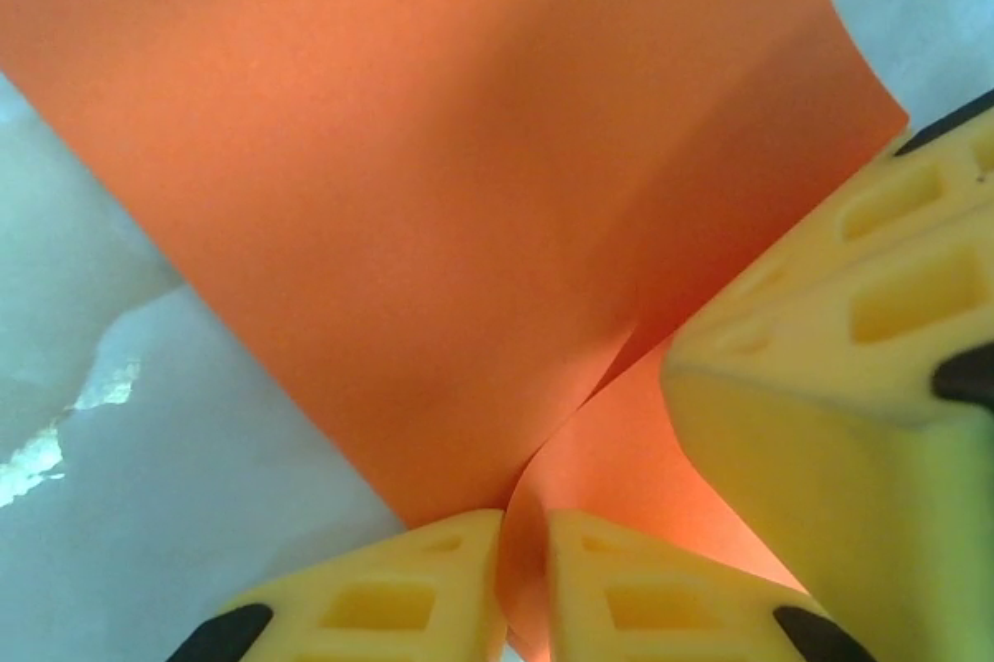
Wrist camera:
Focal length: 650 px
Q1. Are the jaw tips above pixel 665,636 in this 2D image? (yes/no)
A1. yes

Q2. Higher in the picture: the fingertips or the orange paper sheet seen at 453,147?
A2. the orange paper sheet seen at 453,147

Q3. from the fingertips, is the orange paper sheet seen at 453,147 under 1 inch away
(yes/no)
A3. no

